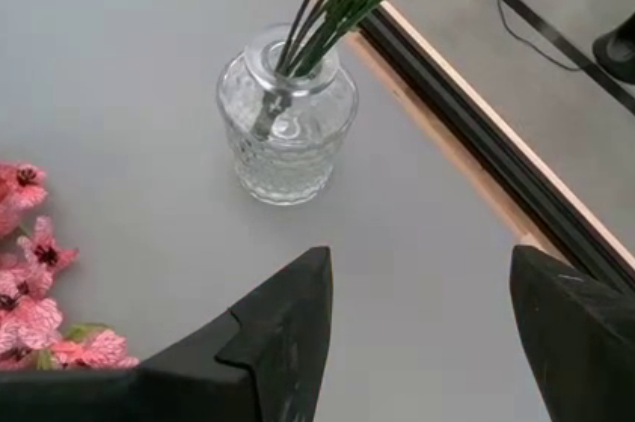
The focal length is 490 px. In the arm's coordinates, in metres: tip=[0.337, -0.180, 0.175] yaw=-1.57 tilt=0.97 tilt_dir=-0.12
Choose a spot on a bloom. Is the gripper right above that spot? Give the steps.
Bloom: at (42, 252)
Where the gripper would land: (334, 407)
Offset right in the image ≈ -0.158 m
Offset up in the image ≈ 0.066 m
Image right, in the arm's axes = (cos(yaw), sin(yaw)) = (cos(-1.57), sin(-1.57)) = (0.001, -1.000)
Image up, in the arm's axes = (-sin(yaw), cos(yaw)) = (1.000, 0.001)
Move = offset right * image right + offset up * image up = -0.158 * (0.001, -1.000) + 0.066 * (1.000, 0.001) = (0.066, 0.158) m
Goal = tip + move = (0.337, -0.180) + (0.066, 0.158) = (0.403, -0.022) m
Length of the move = sqrt(0.066^2 + 0.158^2) = 0.171 m
Lined up (within 0.02 m)? 0.171 >= 0.02, so no
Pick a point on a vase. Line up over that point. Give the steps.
Vase: at (287, 115)
Where the gripper would land: (334, 407)
Offset right in the image ≈ -0.039 m
Offset up in the image ≈ 0.118 m
Image right, in the arm's axes = (cos(yaw), sin(yaw)) = (cos(-1.57), sin(-1.57)) = (0.001, -1.000)
Image up, in the arm's axes = (-sin(yaw), cos(yaw)) = (1.000, 0.001)
Move = offset right * image right + offset up * image up = -0.039 * (0.001, -1.000) + 0.118 * (1.000, 0.001) = (0.118, 0.039) m
Goal = tip + move = (0.337, -0.180) + (0.118, 0.039) = (0.455, -0.141) m
Length of the move = sqrt(0.118^2 + 0.039^2) = 0.124 m
Lined up before the move (within 0.02 m)? 0.124 >= 0.02, so no
